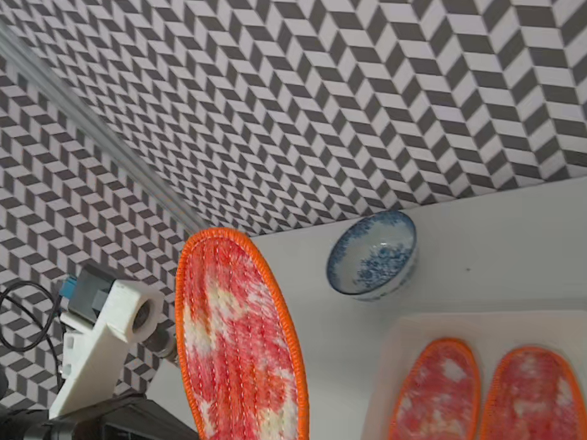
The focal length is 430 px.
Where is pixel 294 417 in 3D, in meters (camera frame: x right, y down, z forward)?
(0.000, 0.091, 0.202)

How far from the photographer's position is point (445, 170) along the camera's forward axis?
0.565 metres

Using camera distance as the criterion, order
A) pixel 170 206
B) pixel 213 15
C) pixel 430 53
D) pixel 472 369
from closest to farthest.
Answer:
pixel 472 369 < pixel 430 53 < pixel 213 15 < pixel 170 206

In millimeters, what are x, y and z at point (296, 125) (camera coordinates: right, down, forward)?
(0, -117, 600)

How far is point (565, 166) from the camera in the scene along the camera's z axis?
502 millimetres

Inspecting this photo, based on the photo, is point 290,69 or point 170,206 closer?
point 290,69

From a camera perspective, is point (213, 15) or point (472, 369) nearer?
point (472, 369)

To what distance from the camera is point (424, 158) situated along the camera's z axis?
0.565m

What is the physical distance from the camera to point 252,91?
1.908 feet

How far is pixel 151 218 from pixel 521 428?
2.263ft

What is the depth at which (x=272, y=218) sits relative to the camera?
2.561 ft

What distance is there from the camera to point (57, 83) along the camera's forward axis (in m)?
0.702

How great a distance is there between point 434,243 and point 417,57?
0.662ft

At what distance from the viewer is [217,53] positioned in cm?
55.8

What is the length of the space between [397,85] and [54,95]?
563 millimetres

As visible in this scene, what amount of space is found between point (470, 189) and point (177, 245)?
55.7cm

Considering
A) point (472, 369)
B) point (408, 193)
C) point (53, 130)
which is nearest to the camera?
point (472, 369)

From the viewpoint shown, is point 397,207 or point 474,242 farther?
point 397,207

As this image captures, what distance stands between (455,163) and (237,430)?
432 mm

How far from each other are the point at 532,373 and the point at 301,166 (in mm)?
387

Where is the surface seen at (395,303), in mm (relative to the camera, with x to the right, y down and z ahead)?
(117, 96, 522)

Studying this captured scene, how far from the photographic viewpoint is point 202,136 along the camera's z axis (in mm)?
688

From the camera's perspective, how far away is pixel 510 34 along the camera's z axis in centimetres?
43.6
